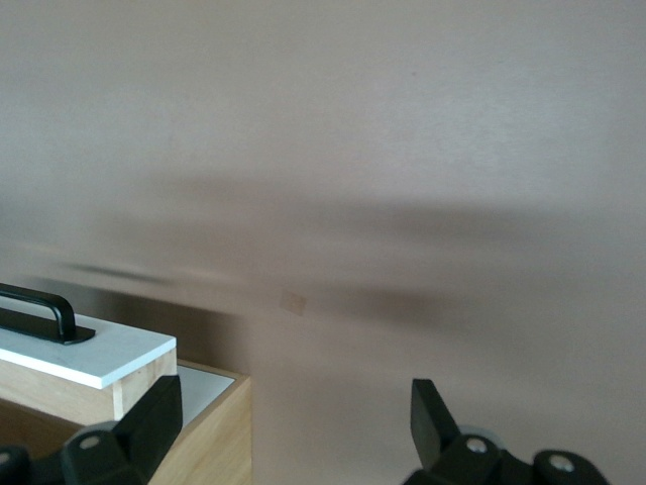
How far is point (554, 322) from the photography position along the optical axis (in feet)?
1.140

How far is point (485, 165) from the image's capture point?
343 mm

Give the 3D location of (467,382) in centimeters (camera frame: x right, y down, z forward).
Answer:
(14.0, 13.6, 38.3)

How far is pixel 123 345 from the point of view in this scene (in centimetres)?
33.0

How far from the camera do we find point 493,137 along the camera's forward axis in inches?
13.26

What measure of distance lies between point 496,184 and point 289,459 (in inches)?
15.46

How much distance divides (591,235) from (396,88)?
21.1 centimetres

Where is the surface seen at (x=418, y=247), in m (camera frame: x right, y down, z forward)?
(0.089, 0.003, 0.375)

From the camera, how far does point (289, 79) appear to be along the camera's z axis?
0.387 metres

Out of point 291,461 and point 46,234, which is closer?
point 291,461

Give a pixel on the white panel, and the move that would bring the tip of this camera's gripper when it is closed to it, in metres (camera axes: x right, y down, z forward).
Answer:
(91, 352), offset (-0.180, 0.028, 0.151)

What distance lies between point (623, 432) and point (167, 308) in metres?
0.496

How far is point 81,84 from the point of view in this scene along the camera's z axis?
1.557 ft

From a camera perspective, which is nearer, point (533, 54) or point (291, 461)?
point (533, 54)

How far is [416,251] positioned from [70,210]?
0.455 meters

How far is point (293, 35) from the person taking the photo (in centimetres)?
37.7

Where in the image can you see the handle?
[40, 306]

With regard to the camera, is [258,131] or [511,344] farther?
[258,131]

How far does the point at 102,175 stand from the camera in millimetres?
489
